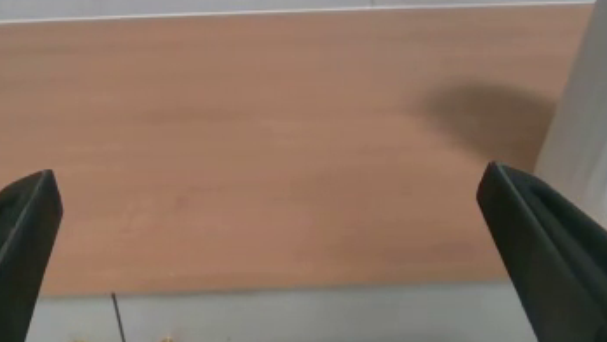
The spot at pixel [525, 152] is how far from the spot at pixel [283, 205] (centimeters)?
That's roughly 26.4 cm.
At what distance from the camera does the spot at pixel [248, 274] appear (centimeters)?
Close to 42.6 cm.
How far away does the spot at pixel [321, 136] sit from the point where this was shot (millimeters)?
The depth is 605 mm.
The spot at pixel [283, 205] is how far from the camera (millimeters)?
About 501 mm from the camera.
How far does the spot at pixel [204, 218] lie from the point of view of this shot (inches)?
The camera is 18.8 in from the spot at pixel [204, 218].
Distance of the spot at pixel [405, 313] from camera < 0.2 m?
no
